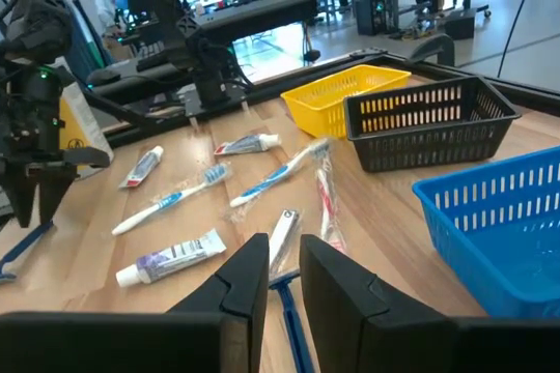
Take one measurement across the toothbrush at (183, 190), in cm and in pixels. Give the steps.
Real size ≈ 16.2 cm
Opposite edges: (113, 229), (228, 167)
Size in pixels = √((228 - 113)² + (229 - 167)²) = 131 px
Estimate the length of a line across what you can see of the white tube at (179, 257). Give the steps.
Real size ≈ 9.9 cm
Opposite edges: (117, 281), (221, 241)
Size in pixels = √((221 - 117)² + (281 - 241)²) = 111 px
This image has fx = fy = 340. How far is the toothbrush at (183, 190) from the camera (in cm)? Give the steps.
Distance = focal length · real size / size in pixels = 340 · 16.2 / 131 = 42.0 cm
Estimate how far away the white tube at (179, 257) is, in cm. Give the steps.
Distance = focal length · real size / size in pixels = 340 · 9.9 / 111 = 30.3 cm
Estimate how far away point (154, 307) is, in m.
0.286
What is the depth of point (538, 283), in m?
0.219
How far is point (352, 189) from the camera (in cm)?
36.0
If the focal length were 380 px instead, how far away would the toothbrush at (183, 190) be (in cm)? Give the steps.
Distance = focal length · real size / size in pixels = 380 · 16.2 / 131 = 47.0 cm
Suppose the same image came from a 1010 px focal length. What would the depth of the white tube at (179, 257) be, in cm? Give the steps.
Distance = focal length · real size / size in pixels = 1010 · 9.9 / 111 = 90.1 cm
